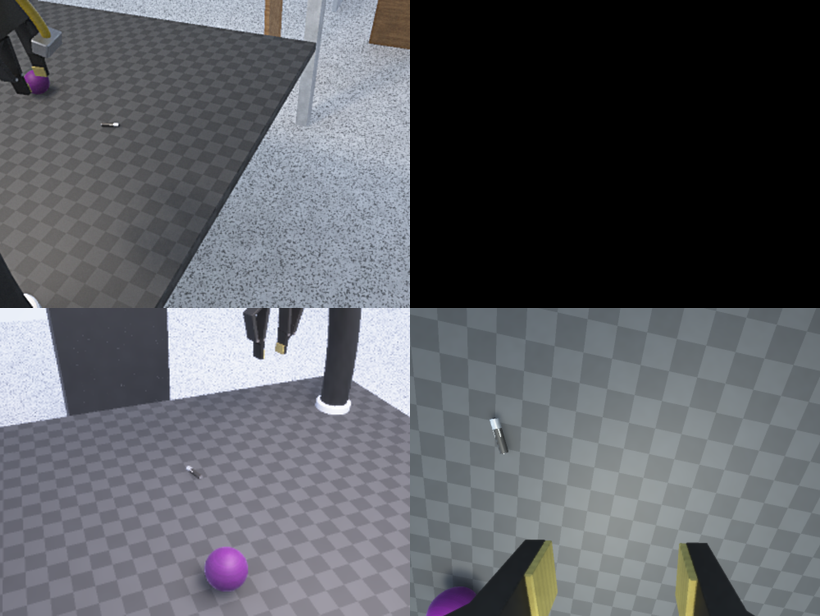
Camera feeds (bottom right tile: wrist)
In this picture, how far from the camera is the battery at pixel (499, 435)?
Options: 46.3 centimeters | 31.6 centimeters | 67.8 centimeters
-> 31.6 centimeters
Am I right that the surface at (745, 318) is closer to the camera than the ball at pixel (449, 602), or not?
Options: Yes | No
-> Yes
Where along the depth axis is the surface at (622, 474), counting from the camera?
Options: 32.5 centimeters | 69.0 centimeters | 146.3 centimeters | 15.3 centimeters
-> 32.5 centimeters
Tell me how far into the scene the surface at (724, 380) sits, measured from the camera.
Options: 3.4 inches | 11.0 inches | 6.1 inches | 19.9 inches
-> 11.0 inches
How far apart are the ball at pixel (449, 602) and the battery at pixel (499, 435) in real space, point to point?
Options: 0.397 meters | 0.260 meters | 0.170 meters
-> 0.260 meters
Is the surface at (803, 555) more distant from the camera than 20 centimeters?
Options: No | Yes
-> Yes
